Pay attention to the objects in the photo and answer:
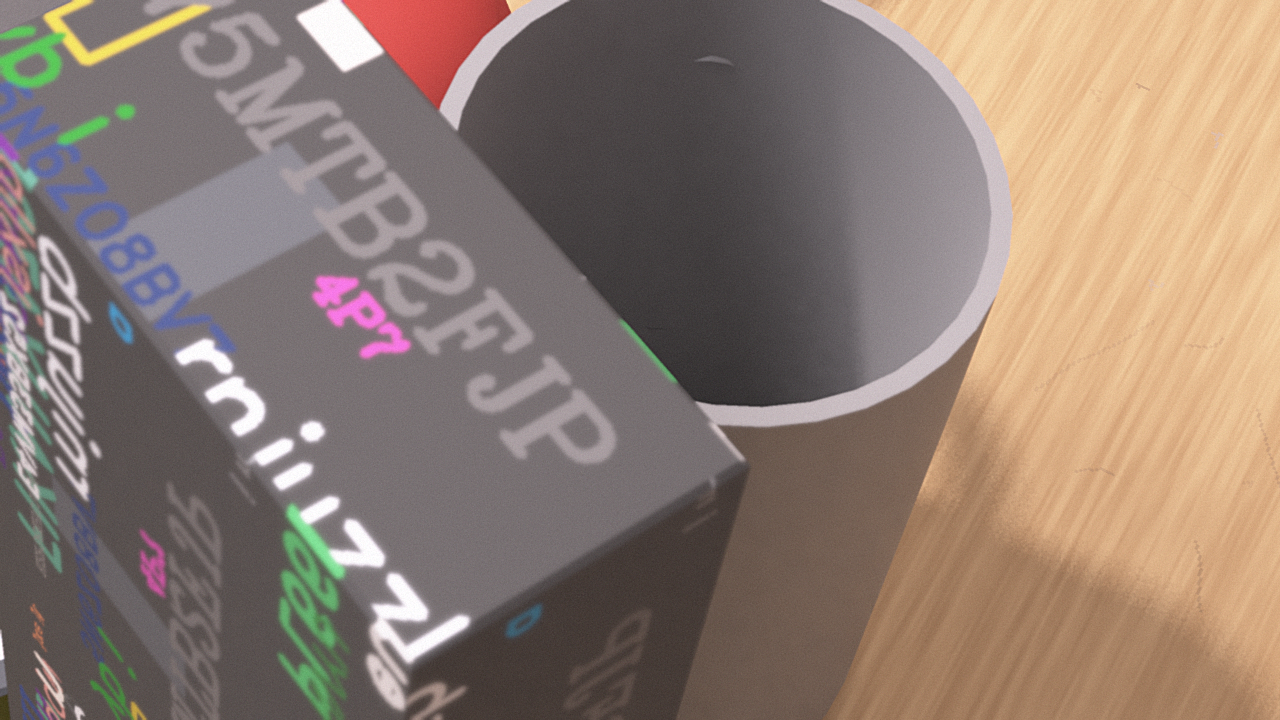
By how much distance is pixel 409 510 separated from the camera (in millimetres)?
273

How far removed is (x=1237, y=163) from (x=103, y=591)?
286 millimetres

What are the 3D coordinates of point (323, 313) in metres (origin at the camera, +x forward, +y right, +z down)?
(0.285, -0.032, -0.005)

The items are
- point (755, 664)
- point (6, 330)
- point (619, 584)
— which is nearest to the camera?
point (619, 584)

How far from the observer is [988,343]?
0.522 m

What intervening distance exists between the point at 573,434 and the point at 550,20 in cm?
13.8

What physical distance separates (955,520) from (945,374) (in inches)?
4.68

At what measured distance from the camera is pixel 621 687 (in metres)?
0.306

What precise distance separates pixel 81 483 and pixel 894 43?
5.64 inches

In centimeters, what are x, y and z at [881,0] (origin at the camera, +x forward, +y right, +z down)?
(56.6, 4.8, -7.1)

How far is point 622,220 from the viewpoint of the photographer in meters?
0.460

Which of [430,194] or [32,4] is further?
[32,4]

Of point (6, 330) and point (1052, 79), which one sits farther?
point (1052, 79)

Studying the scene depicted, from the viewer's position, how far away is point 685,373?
49.5 centimetres

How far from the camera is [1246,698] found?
48.6 centimetres

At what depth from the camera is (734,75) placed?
0.430 m

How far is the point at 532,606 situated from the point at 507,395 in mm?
23

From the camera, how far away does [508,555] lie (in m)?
0.272

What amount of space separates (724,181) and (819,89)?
0.030 metres

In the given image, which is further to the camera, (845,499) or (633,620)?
(845,499)

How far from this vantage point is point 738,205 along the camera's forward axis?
0.455 m

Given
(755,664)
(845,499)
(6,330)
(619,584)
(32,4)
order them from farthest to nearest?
(32,4), (755,664), (845,499), (6,330), (619,584)

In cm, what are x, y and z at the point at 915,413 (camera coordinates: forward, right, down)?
(38.6, 3.7, 0.7)
